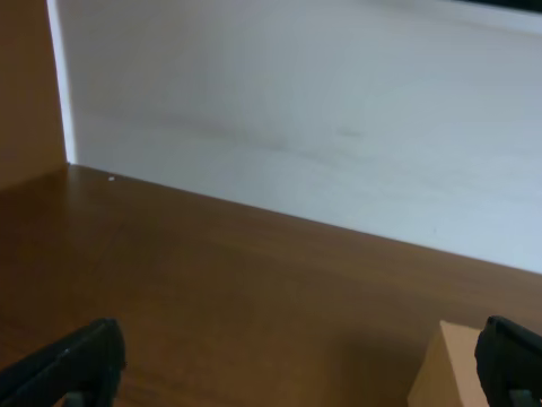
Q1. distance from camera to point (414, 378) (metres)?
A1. about 0.370m

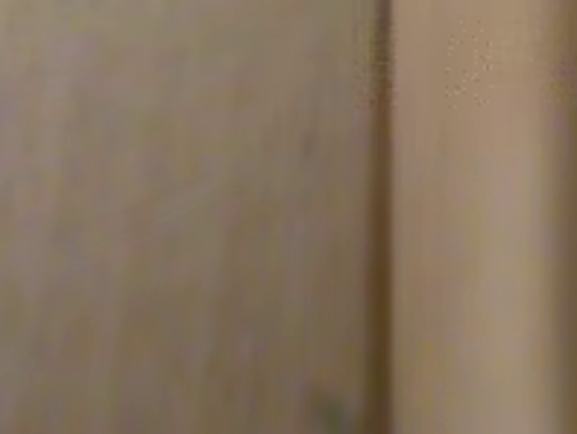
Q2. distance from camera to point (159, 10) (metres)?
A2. about 0.131m

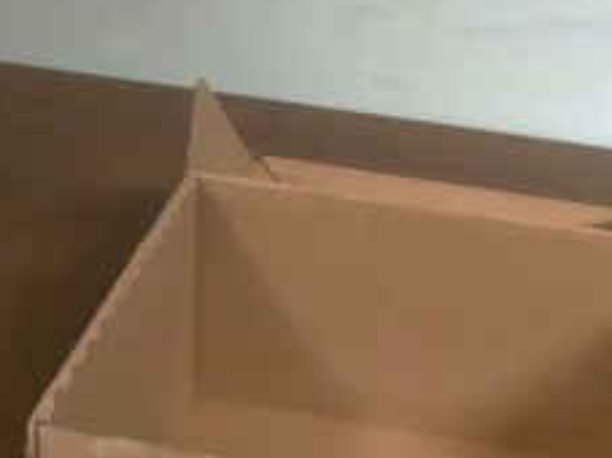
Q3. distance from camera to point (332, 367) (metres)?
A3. about 0.344m

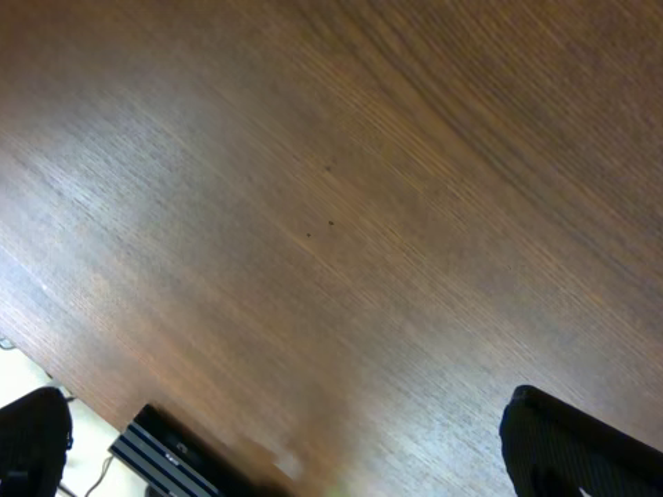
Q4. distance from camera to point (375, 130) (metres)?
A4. about 0.246m

